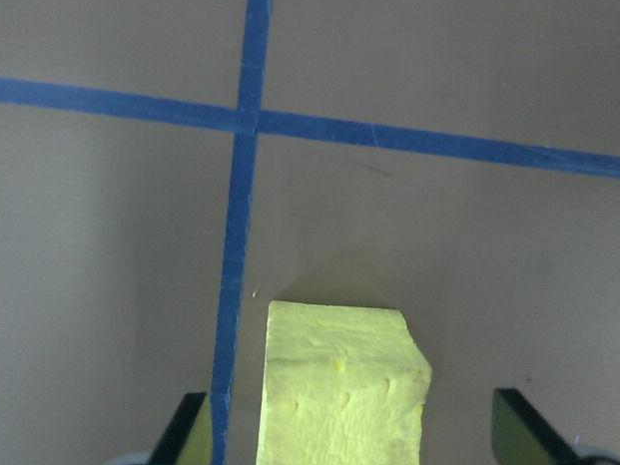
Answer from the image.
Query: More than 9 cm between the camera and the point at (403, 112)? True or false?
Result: true
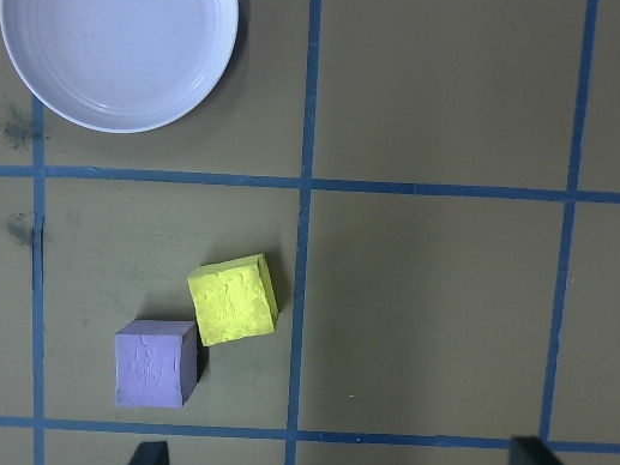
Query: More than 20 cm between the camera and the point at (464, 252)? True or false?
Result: true
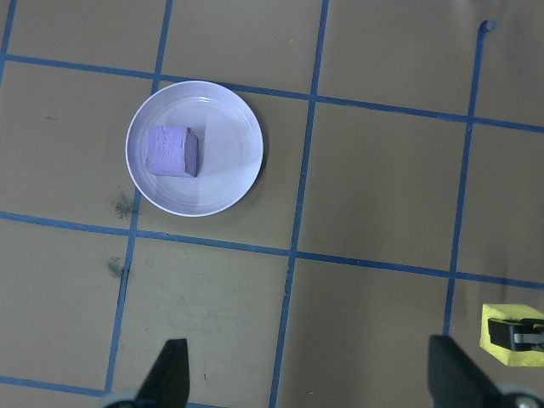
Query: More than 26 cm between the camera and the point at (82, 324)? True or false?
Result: true
